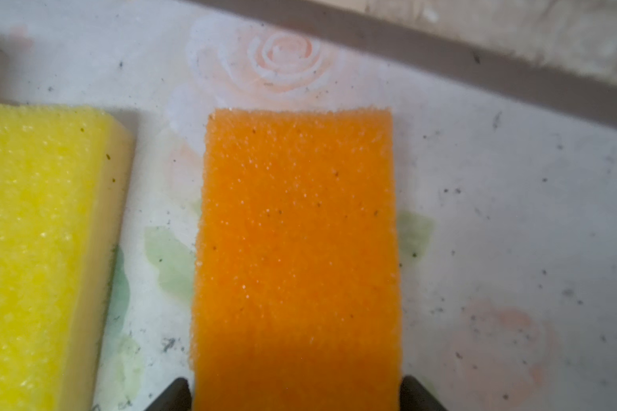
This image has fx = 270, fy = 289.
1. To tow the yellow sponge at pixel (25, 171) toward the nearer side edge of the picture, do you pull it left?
yes
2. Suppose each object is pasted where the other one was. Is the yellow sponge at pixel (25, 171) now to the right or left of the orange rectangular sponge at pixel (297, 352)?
right
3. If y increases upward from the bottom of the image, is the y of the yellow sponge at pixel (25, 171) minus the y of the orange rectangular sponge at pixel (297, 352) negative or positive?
positive
